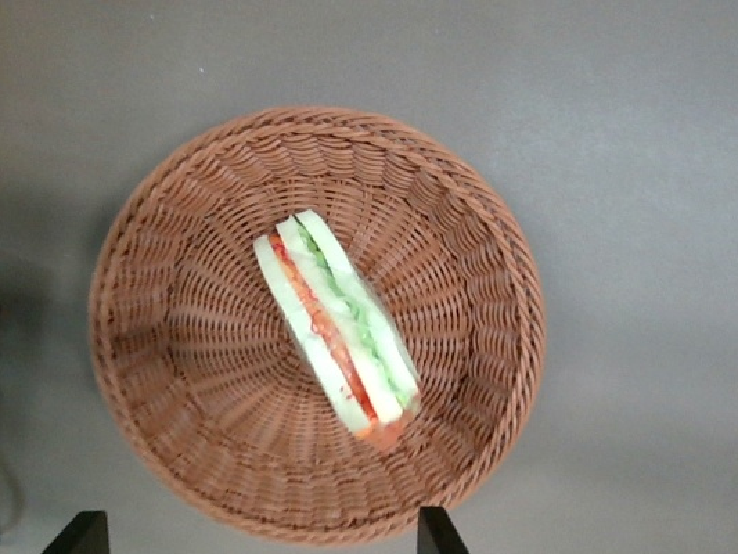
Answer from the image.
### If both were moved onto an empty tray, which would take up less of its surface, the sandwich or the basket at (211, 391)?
the sandwich

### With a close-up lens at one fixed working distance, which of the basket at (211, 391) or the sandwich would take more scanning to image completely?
the basket

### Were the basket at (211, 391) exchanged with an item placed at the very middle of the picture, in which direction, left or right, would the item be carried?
left

